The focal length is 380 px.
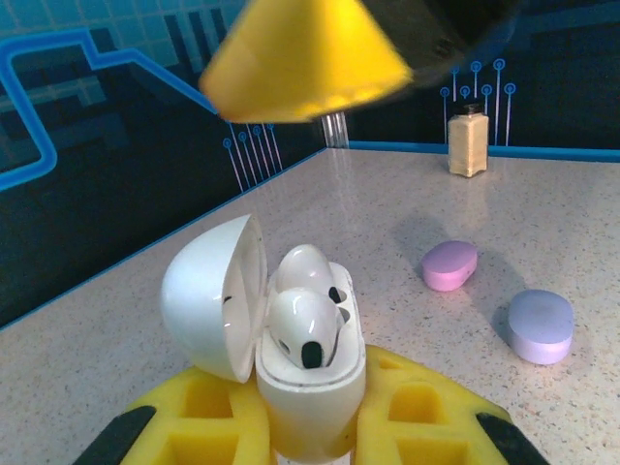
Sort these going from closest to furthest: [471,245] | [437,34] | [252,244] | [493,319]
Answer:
1. [252,244]
2. [437,34]
3. [493,319]
4. [471,245]

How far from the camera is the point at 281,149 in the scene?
30.64 inches

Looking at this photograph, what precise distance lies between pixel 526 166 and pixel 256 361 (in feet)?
1.968

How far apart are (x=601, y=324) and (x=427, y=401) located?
0.295 m

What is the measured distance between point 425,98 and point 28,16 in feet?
2.020

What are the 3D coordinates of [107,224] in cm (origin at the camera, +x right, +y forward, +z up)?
(-29.6, 54.7, 1.1)

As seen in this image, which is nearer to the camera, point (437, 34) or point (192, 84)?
point (437, 34)

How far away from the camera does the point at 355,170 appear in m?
0.673

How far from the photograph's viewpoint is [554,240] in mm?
384

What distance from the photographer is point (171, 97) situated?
1.927 feet

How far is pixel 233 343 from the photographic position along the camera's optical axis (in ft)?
0.200

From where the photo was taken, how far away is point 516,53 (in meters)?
0.584

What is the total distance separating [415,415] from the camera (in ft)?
0.226

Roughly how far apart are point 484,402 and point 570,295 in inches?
12.39

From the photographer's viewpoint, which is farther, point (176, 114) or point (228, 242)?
point (176, 114)

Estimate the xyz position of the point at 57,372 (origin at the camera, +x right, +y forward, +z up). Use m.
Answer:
(-0.240, 0.355, -0.134)

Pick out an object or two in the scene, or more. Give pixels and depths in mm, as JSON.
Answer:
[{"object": "white case", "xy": [312, 392], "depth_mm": 58}, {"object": "small bottle", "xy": [467, 142], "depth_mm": 525}, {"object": "purple case", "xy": [542, 325], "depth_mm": 260}, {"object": "pink case", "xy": [450, 264], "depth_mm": 341}]

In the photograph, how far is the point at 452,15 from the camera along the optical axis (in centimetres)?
10.9
